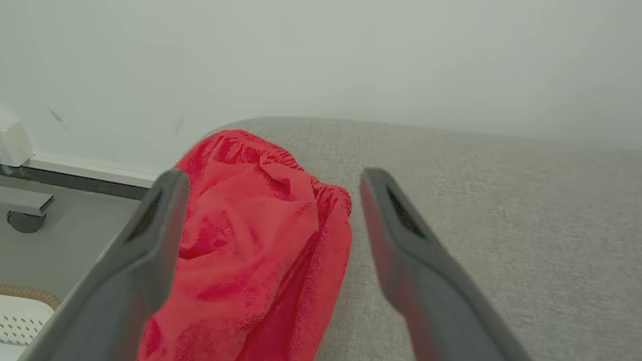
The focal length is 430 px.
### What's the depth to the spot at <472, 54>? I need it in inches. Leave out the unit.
21.5

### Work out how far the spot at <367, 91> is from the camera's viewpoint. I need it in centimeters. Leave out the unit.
60.7

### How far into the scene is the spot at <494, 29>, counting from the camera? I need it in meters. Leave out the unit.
0.522

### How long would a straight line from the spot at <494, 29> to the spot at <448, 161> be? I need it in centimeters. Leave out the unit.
28.0

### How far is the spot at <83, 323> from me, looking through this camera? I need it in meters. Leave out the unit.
0.061

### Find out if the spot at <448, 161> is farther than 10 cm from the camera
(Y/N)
Y.

